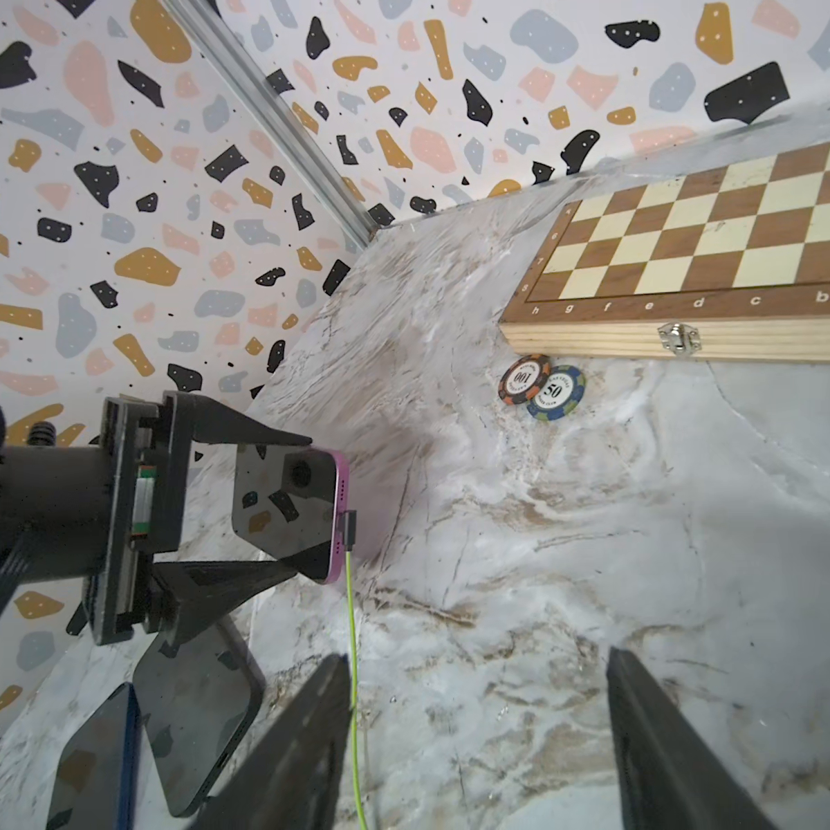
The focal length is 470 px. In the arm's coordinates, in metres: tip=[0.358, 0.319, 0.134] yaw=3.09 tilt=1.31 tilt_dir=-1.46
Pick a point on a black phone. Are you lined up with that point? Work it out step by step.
Black phone: pixel (94, 773)
Going straight down, the gripper lands at: (649, 786)
Offset right in the image ~ -0.368 m
Offset up in the image ~ 0.032 m
Image right, in the arm's axes = (cos(yaw), sin(yaw)) = (cos(3.09), sin(3.09)) = (-0.999, 0.052)
Image up, in the arm's axes = (-sin(yaw), cos(yaw)) = (-0.052, -0.999)
Move = offset right * image right + offset up * image up = -0.368 * (-0.999, 0.052) + 0.032 * (-0.052, -0.999) = (0.366, -0.051) m
Target = tip + move = (0.358, 0.319) + (0.366, -0.051) = (0.724, 0.268) m
Distance to move = sqrt(0.366**2 + (-0.051)**2) = 0.370 m
Lined up (within 0.02 m)? 0.370 >= 0.02, so no
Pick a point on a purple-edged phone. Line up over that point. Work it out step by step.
Purple-edged phone: pixel (292, 482)
Going straight down, the gripper lands at: (649, 786)
Offset right in the image ~ -0.167 m
Offset up in the image ~ 0.145 m
Image right, in the arm's axes = (cos(yaw), sin(yaw)) = (cos(3.09), sin(3.09)) = (-0.999, 0.052)
Image up, in the arm's axes = (-sin(yaw), cos(yaw)) = (-0.052, -0.999)
Move = offset right * image right + offset up * image up = -0.167 * (-0.999, 0.052) + 0.145 * (-0.052, -0.999) = (0.159, -0.154) m
Target = tip + move = (0.358, 0.319) + (0.159, -0.154) = (0.517, 0.165) m
Distance to move = sqrt(0.159**2 + (-0.154)**2) = 0.221 m
Already lined up (within 0.02 m)? 0.221 >= 0.02, so no
